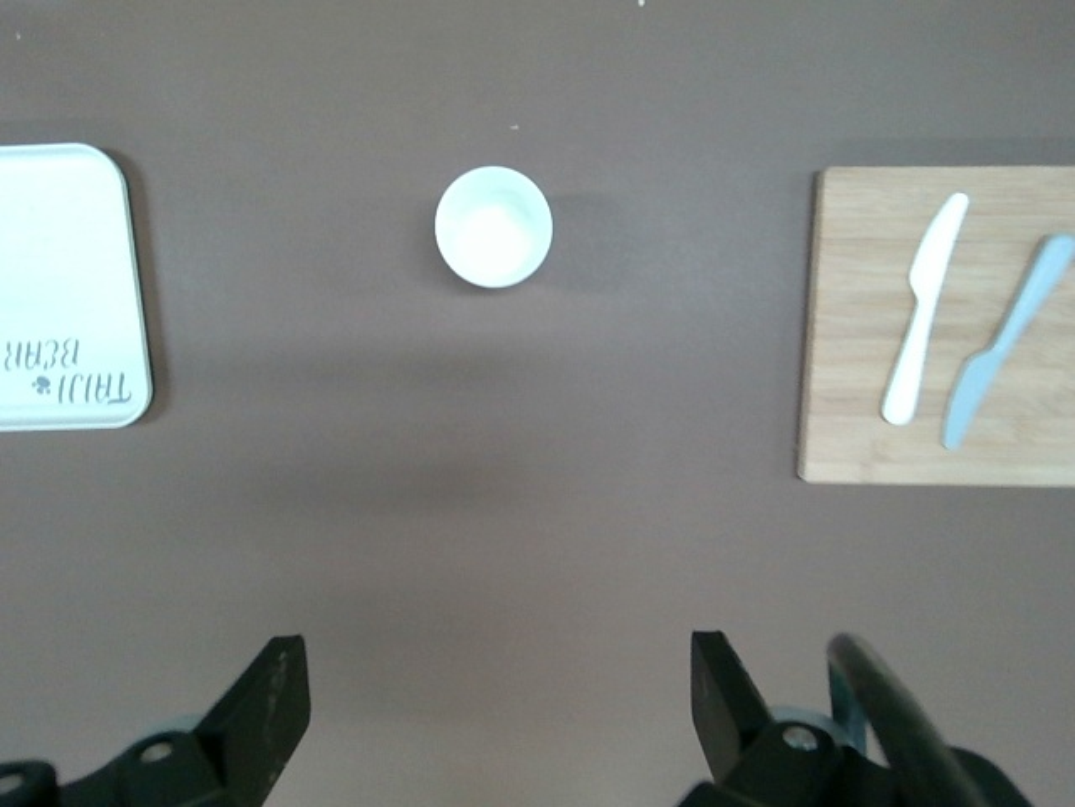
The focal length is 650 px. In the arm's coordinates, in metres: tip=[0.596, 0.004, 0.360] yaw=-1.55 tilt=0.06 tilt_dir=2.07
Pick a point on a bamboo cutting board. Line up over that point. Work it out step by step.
Bamboo cutting board: at (849, 337)
Going straight down, the gripper lands at: (548, 415)
Offset right in the picture ≈ 0.228 m
Offset up in the picture ≈ 0.061 m
Picture right, in the arm's axes = (cos(yaw), sin(yaw)) = (cos(-1.55), sin(-1.55)) = (0.021, -1.000)
Picture up, in the arm's axes = (-sin(yaw), cos(yaw)) = (1.000, 0.021)
Move = offset right · picture right + offset up · picture up = 0.228 · (0.021, -1.000) + 0.061 · (1.000, 0.021) = (0.066, -0.227) m
Goal = tip + move = (0.596, 0.004) + (0.066, -0.227) = (0.662, -0.223) m
Length of the move = √(0.066² + (-0.227)²) = 0.236 m
Lined up before the move (within 0.02 m)? 0.236 ≥ 0.02, so no
